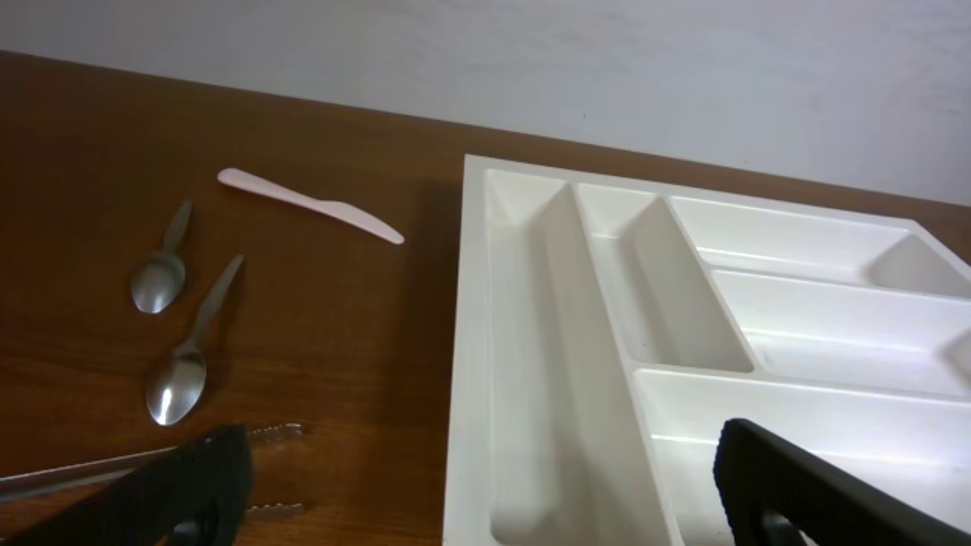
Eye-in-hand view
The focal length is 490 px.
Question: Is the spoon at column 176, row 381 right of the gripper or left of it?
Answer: left

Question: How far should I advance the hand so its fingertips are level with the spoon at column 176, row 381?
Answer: roughly 13.2 cm

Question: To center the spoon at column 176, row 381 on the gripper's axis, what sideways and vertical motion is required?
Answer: left: 16.1 cm; down: 8.9 cm

